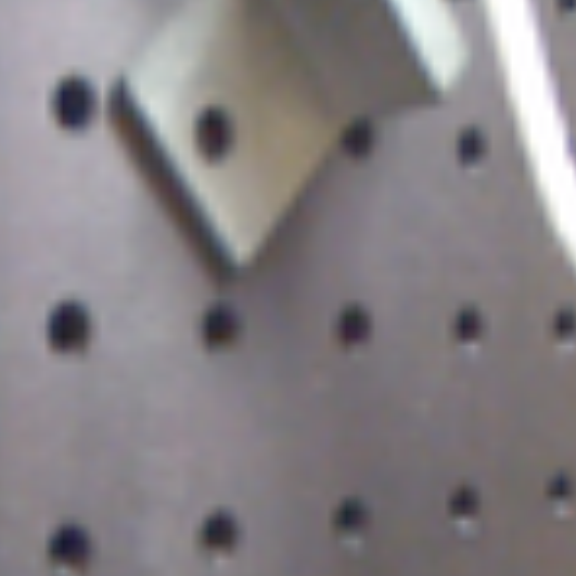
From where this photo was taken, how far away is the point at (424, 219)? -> 18.2 cm.
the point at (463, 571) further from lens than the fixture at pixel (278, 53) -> Yes.
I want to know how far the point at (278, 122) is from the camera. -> 16.3 cm.
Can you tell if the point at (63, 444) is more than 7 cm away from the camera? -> Yes.
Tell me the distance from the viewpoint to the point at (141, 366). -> 15.7 cm.
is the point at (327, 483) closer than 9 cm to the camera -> No.
